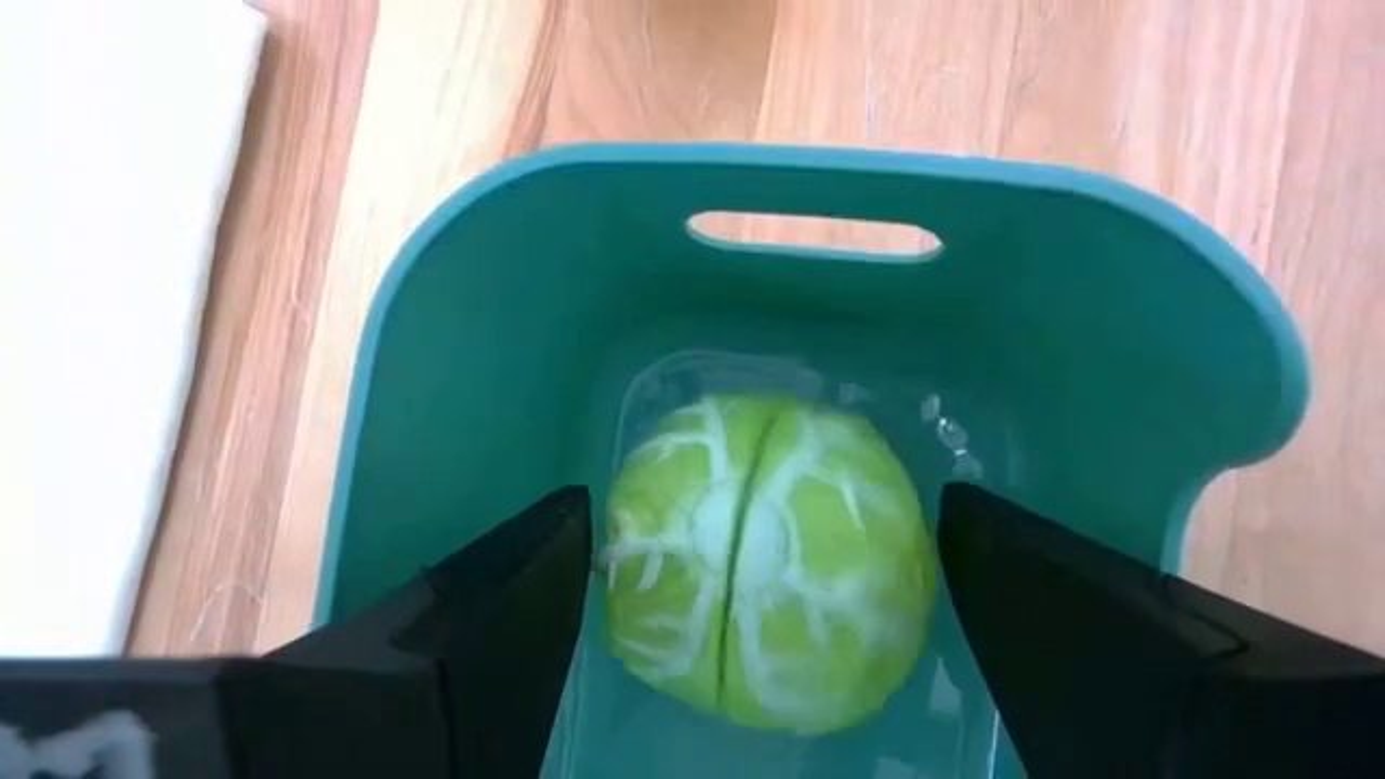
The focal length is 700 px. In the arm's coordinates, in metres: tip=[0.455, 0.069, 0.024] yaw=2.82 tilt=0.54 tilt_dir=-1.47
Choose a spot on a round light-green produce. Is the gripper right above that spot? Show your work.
Round light-green produce: at (767, 555)
Spot straight below the gripper: (762, 512)
Error right in the picture ≈ 0.003 m
Error up in the picture ≈ -0.004 m
Picture right, in the arm's axes = (cos(yaw), sin(yaw)) = (cos(2.82), sin(2.82)) = (-0.949, 0.316)
Picture up, in the arm's axes = (-sin(yaw), cos(yaw)) = (-0.316, -0.949)
Move = error right × picture right + error up × picture up = 0.003 × (-0.949, 0.316) + (-0.004) × (-0.316, -0.949) = (-0.002, 0.005) m
New position = tip + move = (0.455, 0.069) + (-0.002, 0.005) = (0.453, 0.074) m
Length of the move = √((-0.002)² + 0.005²) = 0.005 m
Lined up (within 0.02 m)? 0.005 < 0.02, so yes
